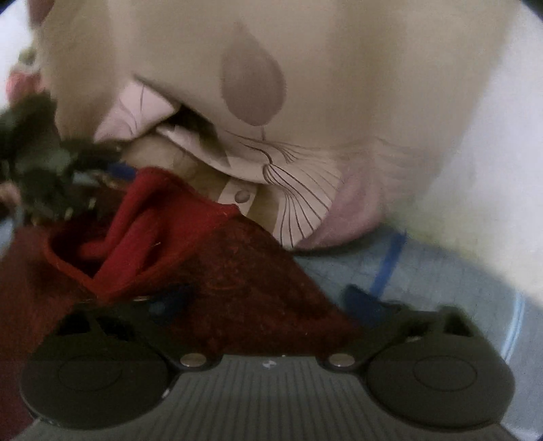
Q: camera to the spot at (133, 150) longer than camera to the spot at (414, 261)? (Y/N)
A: Y
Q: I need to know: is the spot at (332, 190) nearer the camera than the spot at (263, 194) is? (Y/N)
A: Y
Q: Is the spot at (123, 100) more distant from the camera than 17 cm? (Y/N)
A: Y
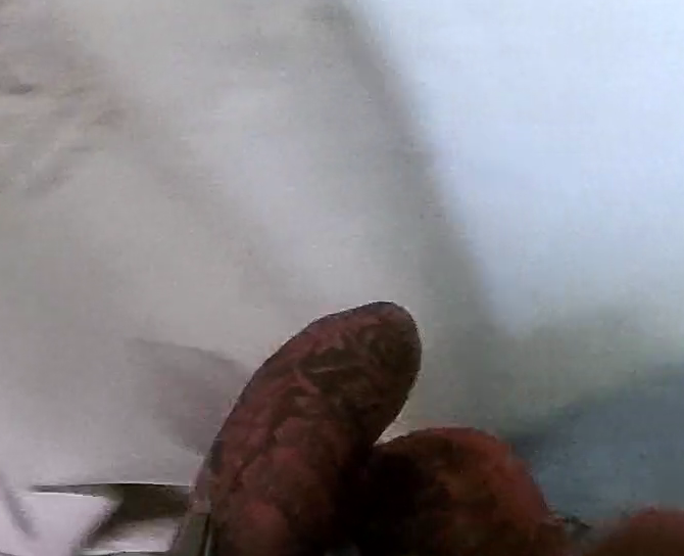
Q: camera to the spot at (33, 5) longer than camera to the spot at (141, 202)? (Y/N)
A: N
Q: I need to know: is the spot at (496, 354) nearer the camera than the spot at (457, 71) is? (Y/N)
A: N
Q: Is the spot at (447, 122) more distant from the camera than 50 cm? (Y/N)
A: N
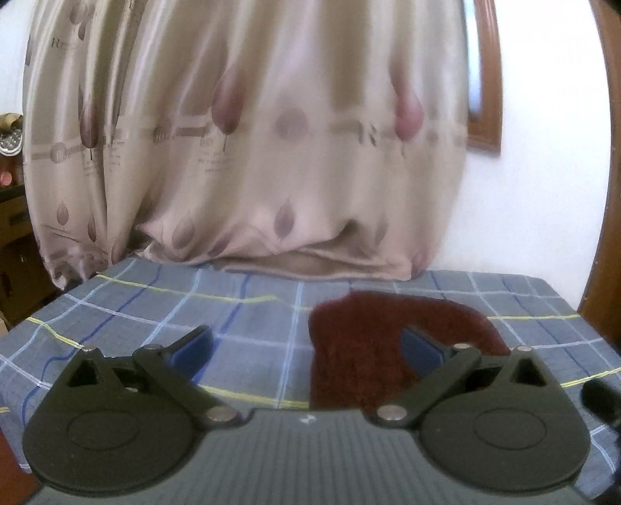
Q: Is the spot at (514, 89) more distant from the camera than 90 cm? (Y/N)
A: N
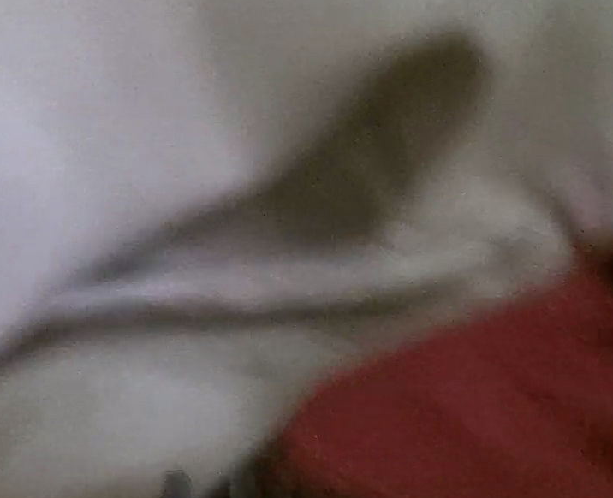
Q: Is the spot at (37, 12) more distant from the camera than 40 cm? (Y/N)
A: N
